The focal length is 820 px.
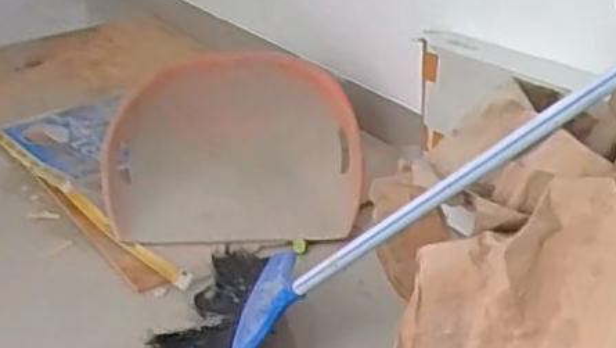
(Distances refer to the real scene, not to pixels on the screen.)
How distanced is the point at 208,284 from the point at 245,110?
422mm

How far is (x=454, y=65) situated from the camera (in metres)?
1.31

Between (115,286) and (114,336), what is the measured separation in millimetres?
106

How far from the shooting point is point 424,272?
0.72 meters

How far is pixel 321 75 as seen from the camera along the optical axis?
146.0cm

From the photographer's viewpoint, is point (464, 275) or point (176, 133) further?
point (176, 133)

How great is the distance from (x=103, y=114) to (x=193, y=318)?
29.59 inches

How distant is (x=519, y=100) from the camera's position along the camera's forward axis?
819 mm

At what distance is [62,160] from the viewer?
4.937 ft

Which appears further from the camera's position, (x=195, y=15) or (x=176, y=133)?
(x=195, y=15)

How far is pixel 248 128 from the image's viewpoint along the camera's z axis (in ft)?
4.81

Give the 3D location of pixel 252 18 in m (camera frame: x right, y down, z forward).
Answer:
(-0.123, -0.344, 1.845)

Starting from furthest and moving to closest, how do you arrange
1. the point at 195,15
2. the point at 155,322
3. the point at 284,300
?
1. the point at 195,15
2. the point at 155,322
3. the point at 284,300

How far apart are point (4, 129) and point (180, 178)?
1.538 feet

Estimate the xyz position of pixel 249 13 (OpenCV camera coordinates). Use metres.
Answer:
(-0.129, -0.356, 1.844)

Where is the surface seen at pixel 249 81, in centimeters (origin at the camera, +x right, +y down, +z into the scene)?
(-10.5, -16.7, 149.0)

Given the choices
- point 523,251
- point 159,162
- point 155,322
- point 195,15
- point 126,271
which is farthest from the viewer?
point 195,15

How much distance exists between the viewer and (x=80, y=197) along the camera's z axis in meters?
1.38

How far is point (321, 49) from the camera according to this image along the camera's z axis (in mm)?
1725

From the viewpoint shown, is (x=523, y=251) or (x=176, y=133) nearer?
(x=523, y=251)

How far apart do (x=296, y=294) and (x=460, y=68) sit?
20.72 inches

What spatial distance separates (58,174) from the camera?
1.45 meters

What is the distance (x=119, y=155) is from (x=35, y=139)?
30.5 cm
